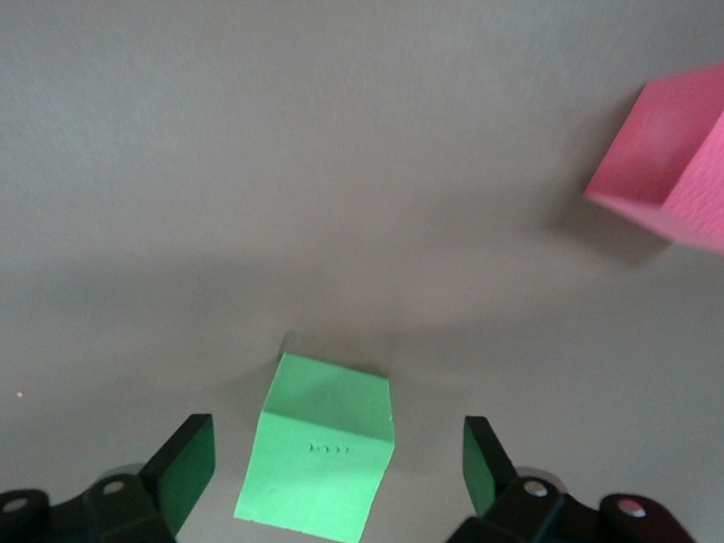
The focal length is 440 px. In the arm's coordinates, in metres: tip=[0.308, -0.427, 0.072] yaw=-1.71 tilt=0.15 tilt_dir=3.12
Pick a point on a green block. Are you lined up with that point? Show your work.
Green block: at (320, 458)
Going straight down, the gripper lands at: (344, 352)
Error right in the picture ≈ -0.009 m
Error up in the picture ≈ -0.027 m
Picture right, in the arm's axes = (cos(yaw), sin(yaw)) = (cos(-1.71), sin(-1.71)) = (-0.139, -0.990)
Picture up, in the arm's axes = (-sin(yaw), cos(yaw)) = (0.990, -0.139)
Move = error right × picture right + error up × picture up = -0.009 × (-0.139, -0.990) + (-0.027) × (0.990, -0.139) = (-0.025, 0.013) m
Goal = tip + move = (0.308, -0.427) + (-0.025, 0.013) = (0.283, -0.414) m
Distance to move = √((-0.025)² + 0.013²) = 0.028 m
Lined up (within 0.02 m)? 0.028 ≥ 0.02, so no
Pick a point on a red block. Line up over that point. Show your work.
Red block: at (666, 157)
Going straight down, the gripper lands at: (344, 352)
Error right in the picture ≈ 0.134 m
Error up in the picture ≈ 0.102 m
Picture right, in the arm's axes = (cos(yaw), sin(yaw)) = (cos(-1.71), sin(-1.71)) = (-0.139, -0.990)
Picture up, in the arm's axes = (-sin(yaw), cos(yaw)) = (0.990, -0.139)
Move = error right × picture right + error up × picture up = 0.134 × (-0.139, -0.990) + 0.102 × (0.990, -0.139) = (0.082, -0.147) m
Goal = tip + move = (0.308, -0.427) + (0.082, -0.147) = (0.390, -0.574) m
Distance to move = √(0.082² + (-0.147)²) = 0.168 m
Lined up already (within 0.02 m)? 0.168 ≥ 0.02, so no
